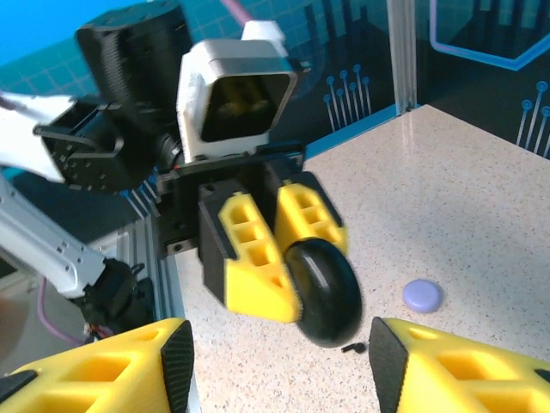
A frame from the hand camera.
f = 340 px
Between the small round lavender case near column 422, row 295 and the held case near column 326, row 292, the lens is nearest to the held case.
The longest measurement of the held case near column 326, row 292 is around 4.5 centimeters.
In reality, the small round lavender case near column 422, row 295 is 5.4 centimeters wide.
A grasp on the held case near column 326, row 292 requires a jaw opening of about 2.6 centimeters.
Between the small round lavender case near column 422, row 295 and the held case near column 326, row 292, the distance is 38.5 centimeters.
